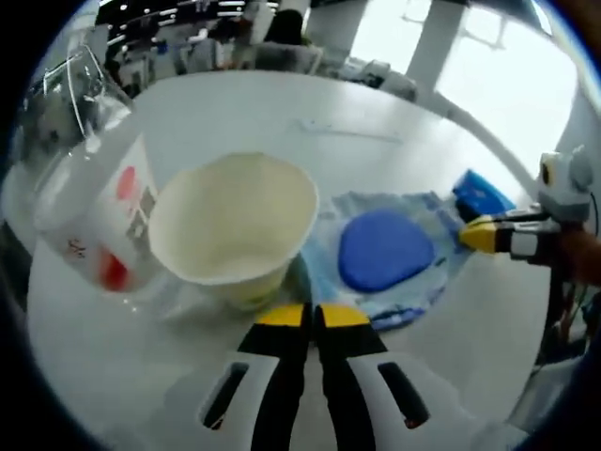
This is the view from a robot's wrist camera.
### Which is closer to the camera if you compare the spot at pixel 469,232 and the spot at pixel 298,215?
spot at pixel 298,215

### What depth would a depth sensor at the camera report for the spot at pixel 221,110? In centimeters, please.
30.8

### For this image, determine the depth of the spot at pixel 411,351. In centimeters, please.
11.9

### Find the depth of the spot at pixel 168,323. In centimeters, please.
9.8

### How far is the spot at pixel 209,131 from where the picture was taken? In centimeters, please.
25.4

